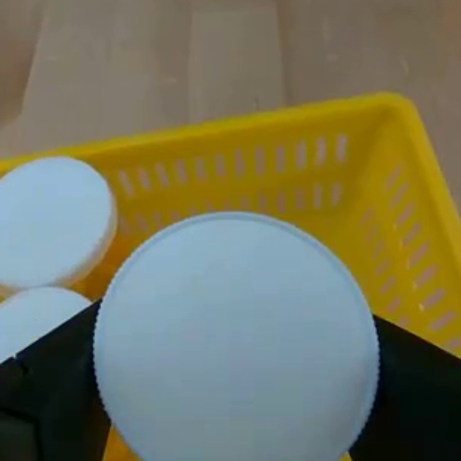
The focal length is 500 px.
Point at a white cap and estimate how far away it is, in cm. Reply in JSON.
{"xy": [238, 347], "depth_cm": 7.9}
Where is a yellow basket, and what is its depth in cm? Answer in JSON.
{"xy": [327, 165], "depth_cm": 17.7}
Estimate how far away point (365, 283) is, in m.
0.19
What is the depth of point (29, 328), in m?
0.13
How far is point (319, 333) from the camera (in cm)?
7.9
